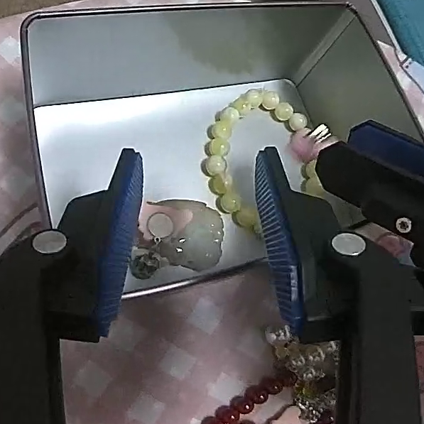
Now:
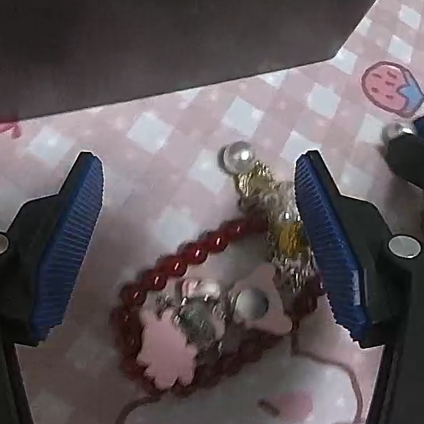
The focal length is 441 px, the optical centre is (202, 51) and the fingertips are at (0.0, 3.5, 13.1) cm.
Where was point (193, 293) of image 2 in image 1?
out of view
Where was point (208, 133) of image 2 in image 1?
[252, 313]
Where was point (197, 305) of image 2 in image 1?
out of view
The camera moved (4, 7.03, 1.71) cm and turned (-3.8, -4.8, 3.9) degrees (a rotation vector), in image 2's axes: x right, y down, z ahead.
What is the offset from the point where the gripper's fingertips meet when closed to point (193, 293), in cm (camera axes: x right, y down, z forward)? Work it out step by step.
Same point in image 1: out of view, so can't triangulate
Depth ≈ 11.4 cm
Right of the camera ≈ -0.3 cm
Down from the camera ≈ 7.0 cm
Offset = (right, down, depth) − fingertips = (-0.3, 7.0, 11.4) − (0.0, 3.5, 13.1) = (-0.3, 3.5, -1.7) cm
If I closed now, would that point be between the fingertips? no
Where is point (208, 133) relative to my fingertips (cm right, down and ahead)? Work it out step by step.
Same point in image 1: (252, 313)
Lens distortion: too large to triangulate
Depth ≈ 15.1 cm
Right of the camera = (x − centre x) × depth ÷ focal length = (208 − 202) × 15.1 ÷ 441 = 0.2 cm
Down from the camera = (y − centre y) × depth ÷ focal length = (133 − 51) × 15.1 ÷ 441 = 2.8 cm
Offset = (right, down, depth) − fingertips = (0.2, 2.8, 15.1) − (0.0, 3.5, 13.1) = (0.2, -0.7, 2.0) cm
If I closed now, would that point be between the fingertips? no
